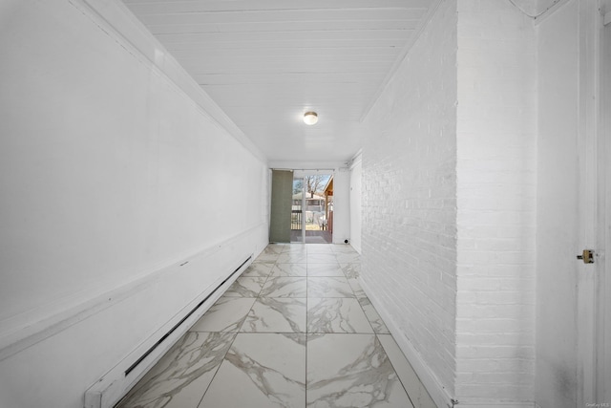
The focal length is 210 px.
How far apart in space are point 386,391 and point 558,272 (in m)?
1.22

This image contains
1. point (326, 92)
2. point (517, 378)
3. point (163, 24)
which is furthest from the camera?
point (326, 92)

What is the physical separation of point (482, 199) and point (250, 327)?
2.17 m

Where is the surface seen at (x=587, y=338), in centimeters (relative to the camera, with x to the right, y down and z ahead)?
(133, 63, 97)

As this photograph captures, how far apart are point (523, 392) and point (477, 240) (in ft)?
2.94

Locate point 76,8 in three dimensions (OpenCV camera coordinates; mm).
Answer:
(-1183, -1013, 1063)

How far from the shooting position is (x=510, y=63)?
114 cm

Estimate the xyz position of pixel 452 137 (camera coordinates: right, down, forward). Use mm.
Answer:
(839, -383, 1177)

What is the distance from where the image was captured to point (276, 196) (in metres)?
6.30

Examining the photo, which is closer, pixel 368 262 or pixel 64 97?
pixel 64 97

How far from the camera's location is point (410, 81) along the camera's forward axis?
1637 mm

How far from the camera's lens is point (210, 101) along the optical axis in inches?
97.0

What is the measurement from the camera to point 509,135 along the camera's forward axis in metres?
1.14

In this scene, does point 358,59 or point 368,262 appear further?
point 368,262

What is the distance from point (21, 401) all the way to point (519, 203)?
2.52m

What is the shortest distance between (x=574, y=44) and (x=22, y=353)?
2879 millimetres

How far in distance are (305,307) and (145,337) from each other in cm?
152

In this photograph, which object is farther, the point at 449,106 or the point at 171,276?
the point at 171,276

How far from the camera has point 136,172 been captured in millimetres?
1427

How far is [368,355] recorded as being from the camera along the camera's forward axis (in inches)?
66.0

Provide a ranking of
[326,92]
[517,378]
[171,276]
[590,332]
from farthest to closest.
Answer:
[326,92]
[171,276]
[517,378]
[590,332]

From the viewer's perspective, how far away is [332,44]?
1.62 meters

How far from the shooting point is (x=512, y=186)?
1144 mm
